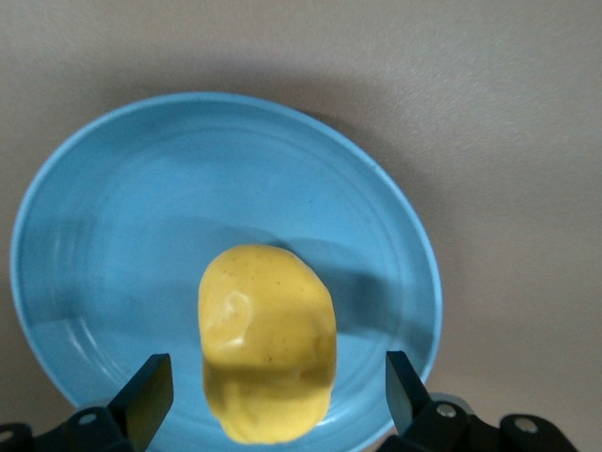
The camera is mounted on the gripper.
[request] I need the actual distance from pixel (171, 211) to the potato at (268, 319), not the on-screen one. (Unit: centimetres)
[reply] 7.2 centimetres
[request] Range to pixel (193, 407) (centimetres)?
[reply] 20.4 centimetres
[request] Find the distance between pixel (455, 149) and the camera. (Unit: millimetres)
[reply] 157 millimetres
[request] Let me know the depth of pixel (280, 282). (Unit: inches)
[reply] 5.9 inches
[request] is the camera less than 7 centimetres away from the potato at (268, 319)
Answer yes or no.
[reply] No
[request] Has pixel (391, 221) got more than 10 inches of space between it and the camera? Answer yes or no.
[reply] No
